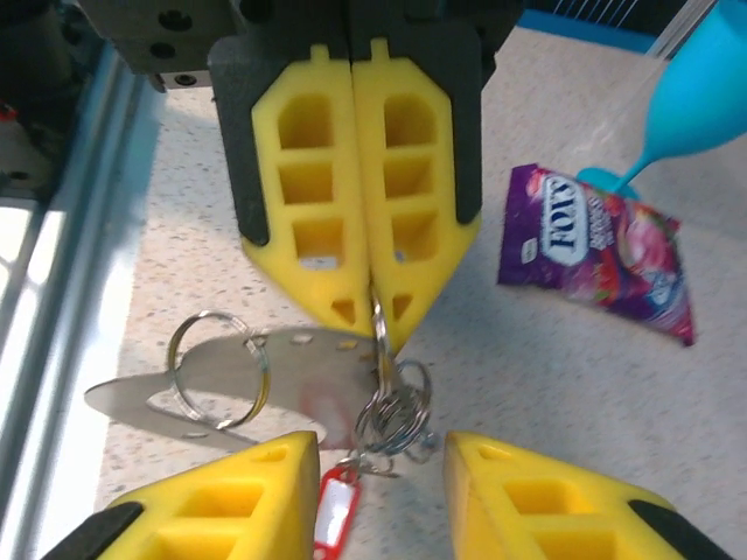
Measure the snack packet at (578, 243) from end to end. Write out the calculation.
Physical span ≈ 14.9 cm
Edges: (506, 220), (684, 279)
Span in pixels = √((684 − 506)² + (279 − 220)²) = 188 px
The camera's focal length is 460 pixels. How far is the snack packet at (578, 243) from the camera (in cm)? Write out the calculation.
Distance from the camera = focal length × physical span ÷ span in pixels = 460 × 14.9 ÷ 188 = 36.5 cm
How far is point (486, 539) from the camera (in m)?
0.060
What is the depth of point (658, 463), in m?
0.306
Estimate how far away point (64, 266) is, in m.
0.276
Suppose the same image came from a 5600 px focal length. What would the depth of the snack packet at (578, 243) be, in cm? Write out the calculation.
Distance from the camera = focal length × physical span ÷ span in pixels = 5600 × 14.9 ÷ 188 = 443.8 cm
